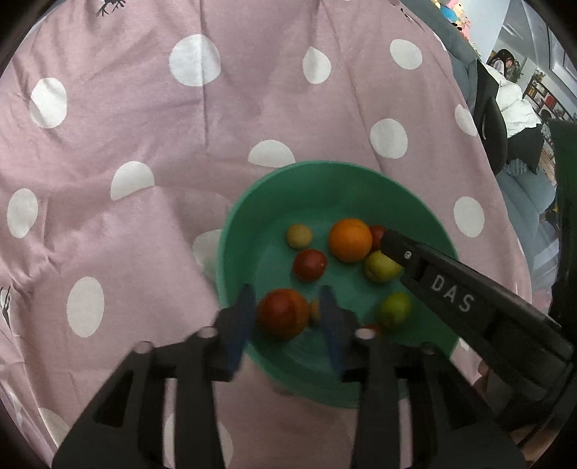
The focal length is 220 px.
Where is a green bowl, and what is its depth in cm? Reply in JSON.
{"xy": [315, 194], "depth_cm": 21.9}
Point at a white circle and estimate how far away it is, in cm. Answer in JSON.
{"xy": [467, 212], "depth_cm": 28.2}
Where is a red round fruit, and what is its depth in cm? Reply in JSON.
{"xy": [309, 264], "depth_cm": 19.2}
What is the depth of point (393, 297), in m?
0.18
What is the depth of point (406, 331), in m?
0.18
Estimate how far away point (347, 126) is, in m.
0.32
